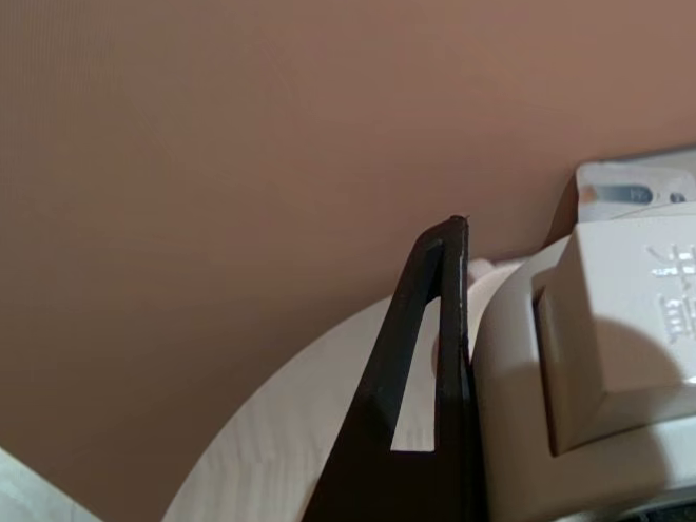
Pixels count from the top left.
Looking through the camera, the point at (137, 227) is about 19.0 inches away.
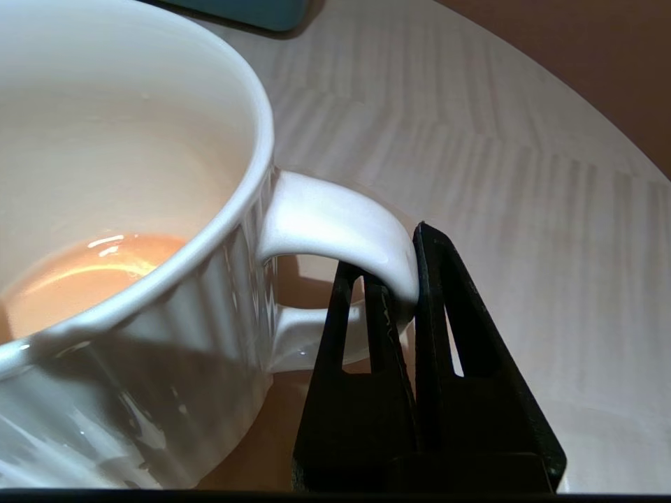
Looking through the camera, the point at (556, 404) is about 6.6 inches away.
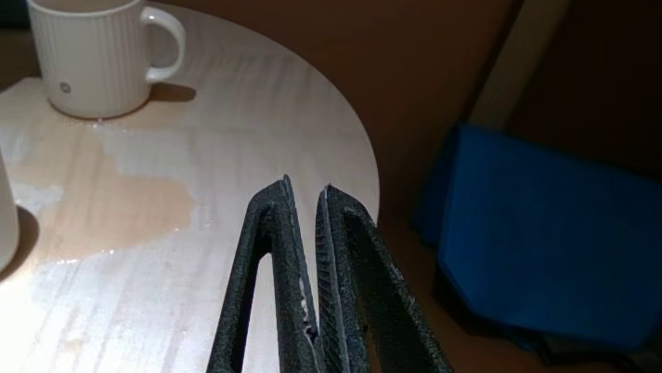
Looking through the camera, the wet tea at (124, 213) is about 16.0 inches away.
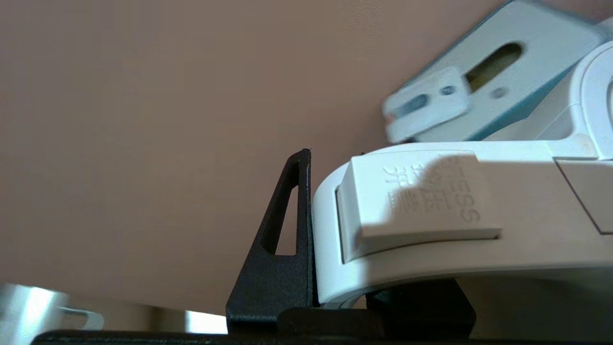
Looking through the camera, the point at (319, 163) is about 16.6 inches away.
